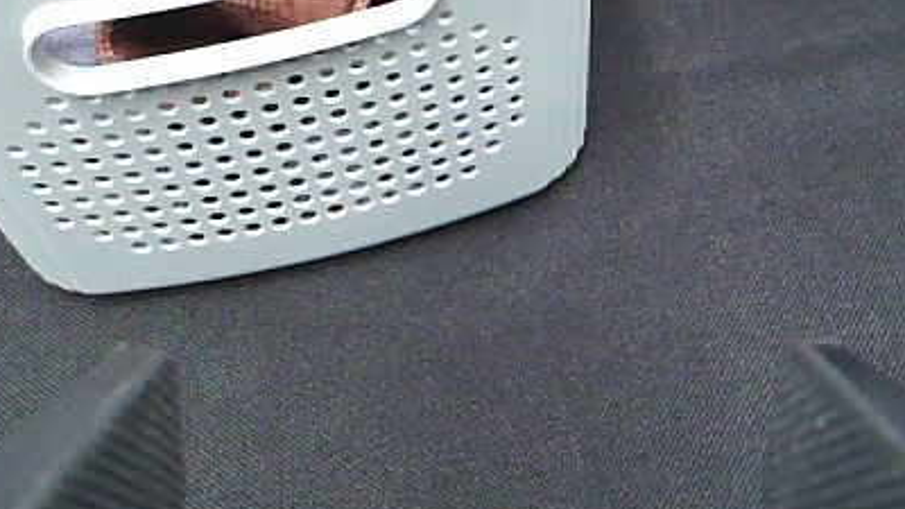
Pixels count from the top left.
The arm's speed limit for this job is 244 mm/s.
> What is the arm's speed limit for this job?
The arm's speed limit is 244 mm/s.
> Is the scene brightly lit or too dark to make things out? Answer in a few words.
Brightly lit
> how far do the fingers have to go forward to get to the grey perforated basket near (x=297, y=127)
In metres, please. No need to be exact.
0.25m.
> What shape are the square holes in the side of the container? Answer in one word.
Round
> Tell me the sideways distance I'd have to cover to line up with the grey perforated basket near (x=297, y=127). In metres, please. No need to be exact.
0.05m left.
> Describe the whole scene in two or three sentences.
A pale grey-blue plastic basket with rows of small holes and a white-rimmed handle opening sits on a dark grey fabric surface. Something reddish-brown can be seen through the handle opening. Two dark, ridged gripper fingers reach in from the lower corners.
